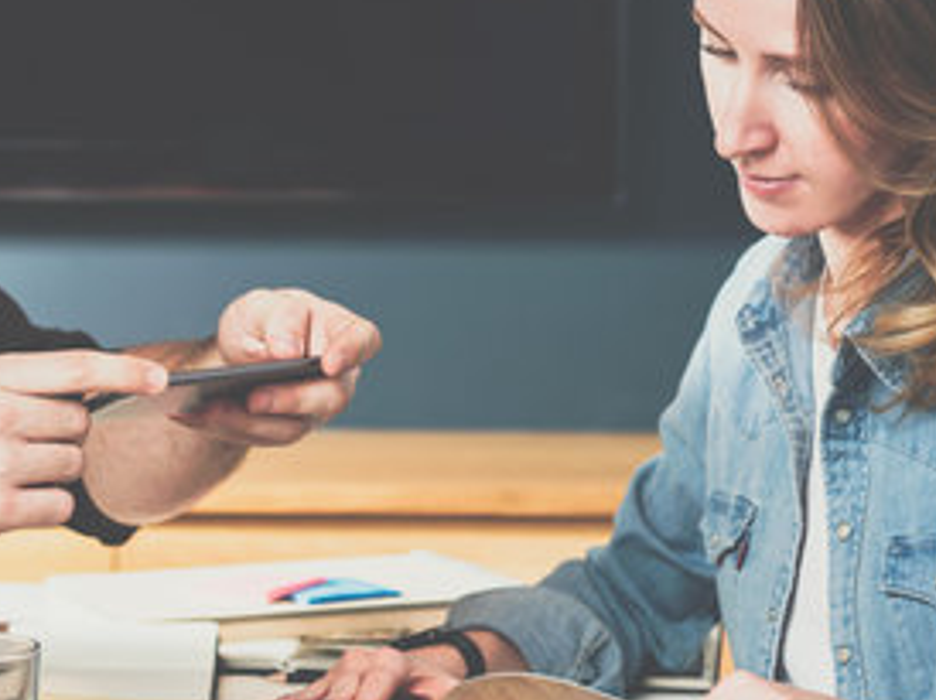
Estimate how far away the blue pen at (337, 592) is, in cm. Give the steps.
Edge pixels: (287, 597), (401, 592)
Physical size parallel to the image plane: about 9.3 cm
Apparent size = sqrt((401 - 287)^2 + (597 - 592)^2) = 114 px
Focal length: about 1930 px
Distance = focal length * physical size / apparent size = 1930 * 9.3 / 114 = 157.4 cm
